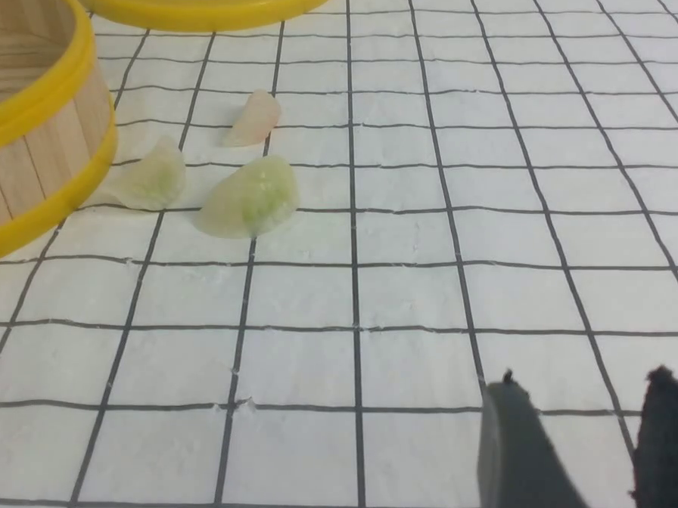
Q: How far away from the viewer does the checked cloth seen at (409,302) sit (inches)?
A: About 11.7 in.
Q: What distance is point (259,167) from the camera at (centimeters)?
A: 33.5 cm from the camera.
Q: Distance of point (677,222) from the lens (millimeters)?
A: Depth: 340 mm.
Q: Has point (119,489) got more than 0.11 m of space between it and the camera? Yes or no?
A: Yes.
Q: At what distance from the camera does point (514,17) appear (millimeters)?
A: Approximately 520 mm.
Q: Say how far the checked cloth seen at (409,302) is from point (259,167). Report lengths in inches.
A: About 4.0 in.
